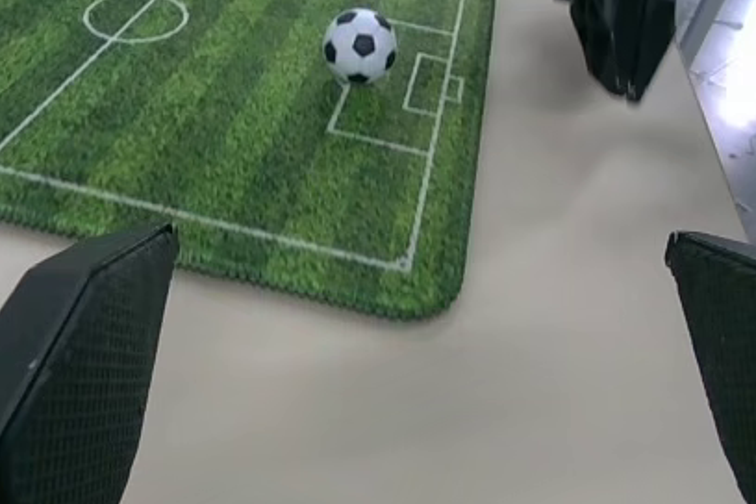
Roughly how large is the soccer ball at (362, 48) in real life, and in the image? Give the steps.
Actual size ≈ 2.2 cm
Edges: (333, 19), (386, 72)
Apparent size = sqrt((386 - 333)^2 + (72 - 19)^2) = 75 px
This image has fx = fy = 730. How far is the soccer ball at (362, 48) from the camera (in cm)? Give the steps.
Depth = focal length * actual size / apparent size = 730 * 2.2 / 75 = 21.4 cm
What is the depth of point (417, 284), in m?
0.162
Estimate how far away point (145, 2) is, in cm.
24.9
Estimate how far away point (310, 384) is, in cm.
13.9
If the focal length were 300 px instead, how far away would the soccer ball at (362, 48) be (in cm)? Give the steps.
Depth = focal length * actual size / apparent size = 300 * 2.2 / 75 = 8.8 cm
